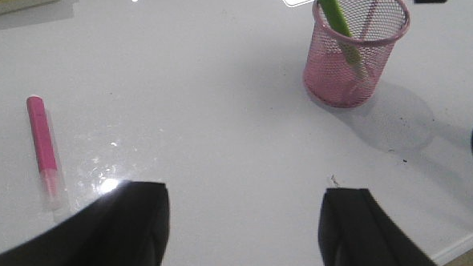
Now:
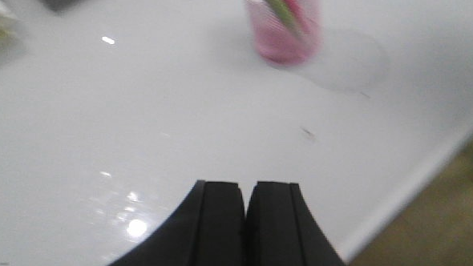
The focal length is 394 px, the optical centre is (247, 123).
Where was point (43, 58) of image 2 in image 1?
[88, 27]
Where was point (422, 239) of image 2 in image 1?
out of view
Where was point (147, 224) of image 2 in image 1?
hidden
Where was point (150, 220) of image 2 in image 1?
hidden
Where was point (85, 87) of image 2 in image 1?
[124, 70]
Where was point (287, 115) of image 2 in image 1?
[320, 159]
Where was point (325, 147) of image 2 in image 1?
hidden
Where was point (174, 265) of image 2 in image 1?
on the gripper
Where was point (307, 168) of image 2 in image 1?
hidden
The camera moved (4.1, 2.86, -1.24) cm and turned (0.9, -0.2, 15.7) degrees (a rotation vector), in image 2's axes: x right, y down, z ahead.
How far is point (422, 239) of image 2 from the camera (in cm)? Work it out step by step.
Match in image 1: out of view, so can't triangulate
Depth by eye ≈ 105.4 cm
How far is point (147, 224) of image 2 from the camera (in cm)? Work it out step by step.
Match in image 1: hidden, so can't triangulate
Depth by eye ≈ 35.9 cm
